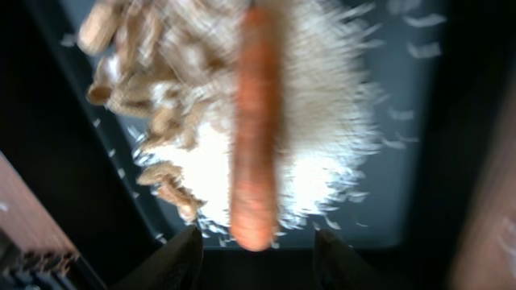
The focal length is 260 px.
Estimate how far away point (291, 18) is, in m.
0.101
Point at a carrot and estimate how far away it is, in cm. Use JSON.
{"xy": [256, 99], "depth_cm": 10.0}
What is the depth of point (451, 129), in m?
0.110
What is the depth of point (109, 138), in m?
0.146
